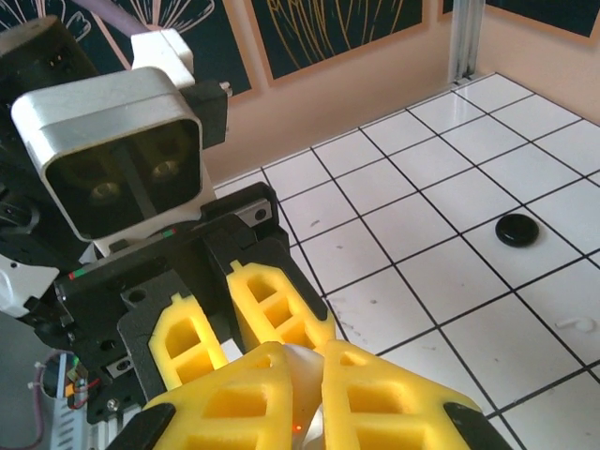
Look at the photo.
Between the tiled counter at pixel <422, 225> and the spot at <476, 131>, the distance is 23.0 centimetres.
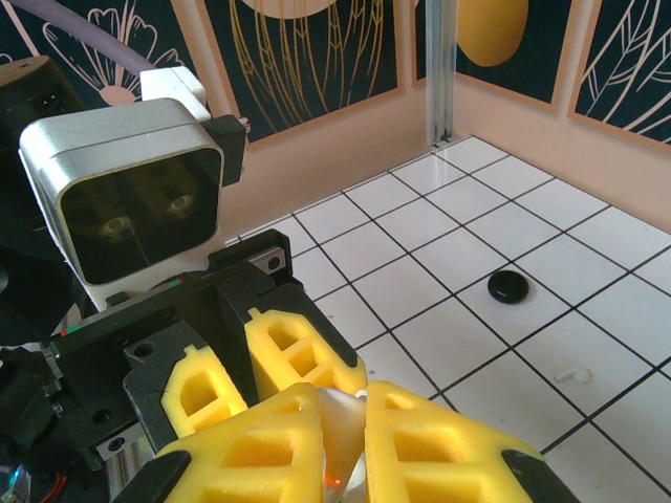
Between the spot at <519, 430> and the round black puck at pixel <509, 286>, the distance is 17.8 centimetres.
